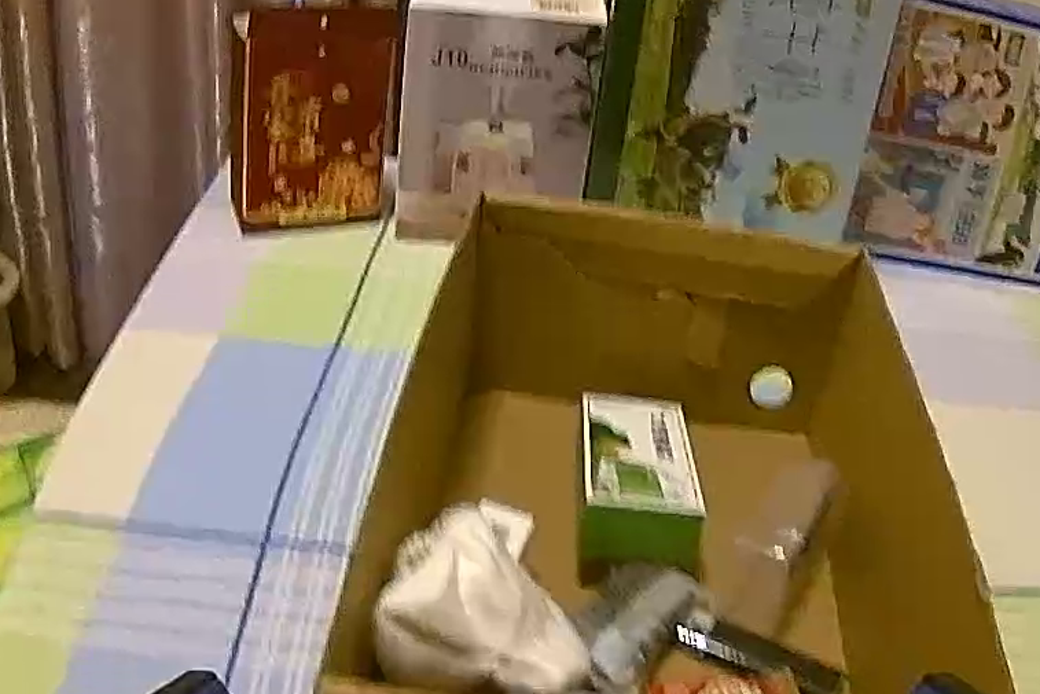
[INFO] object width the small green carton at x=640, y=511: 0.057 m
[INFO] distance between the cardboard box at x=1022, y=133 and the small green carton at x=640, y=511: 0.507 m
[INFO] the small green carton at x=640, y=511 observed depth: 0.466 m
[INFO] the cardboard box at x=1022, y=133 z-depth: 0.740 m
